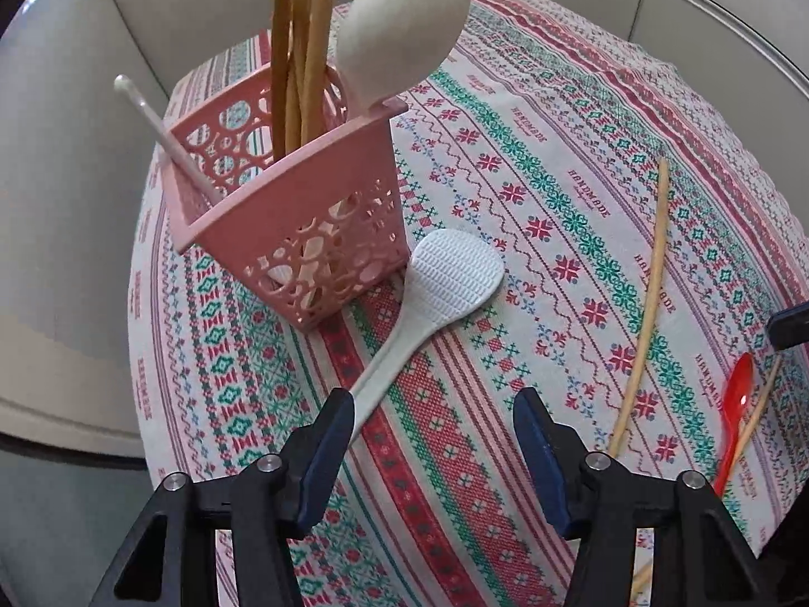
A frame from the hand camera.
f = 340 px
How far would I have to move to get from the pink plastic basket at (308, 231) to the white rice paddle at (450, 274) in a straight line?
Straight line: 7.9 centimeters.
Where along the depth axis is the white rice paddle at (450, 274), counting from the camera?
Looks like 16.9 centimeters.
